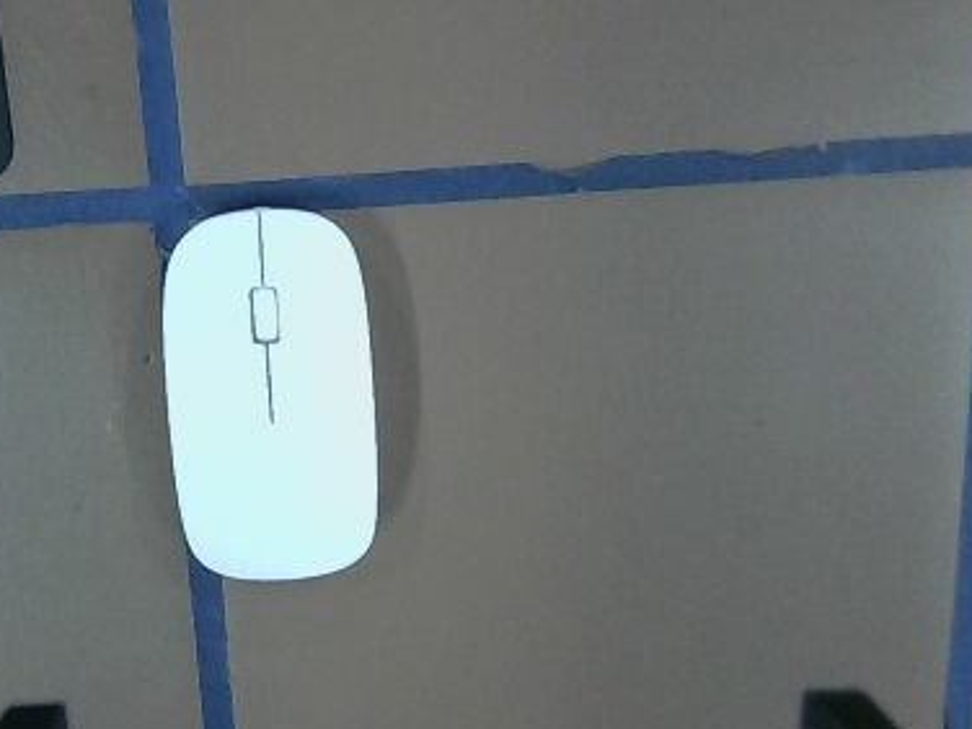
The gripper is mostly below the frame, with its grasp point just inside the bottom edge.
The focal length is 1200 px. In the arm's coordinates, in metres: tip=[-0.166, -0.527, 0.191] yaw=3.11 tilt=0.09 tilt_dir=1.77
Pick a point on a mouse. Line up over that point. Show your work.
Mouse: at (267, 352)
Spot straight below the gripper: (365, 356)
Error right in the image ≈ -0.028 m
Error up in the image ≈ 0.002 m
Image right, in the arm's axes = (cos(yaw), sin(yaw)) = (cos(3.11), sin(3.11)) = (-1.000, 0.032)
Image up, in the arm's axes = (-sin(yaw), cos(yaw)) = (-0.032, -1.000)
Move = error right × image right + error up × image up = -0.028 × (-1.000, 0.032) + 0.002 × (-0.032, -1.000) = (0.028, -0.003) m
Goal = tip + move = (-0.166, -0.527) + (0.028, -0.003) = (-0.138, -0.530) m
Distance to move = √(0.028² + (-0.003)²) = 0.028 m
Lined up before the move (within 0.02 m)? 0.028 ≥ 0.02, so no
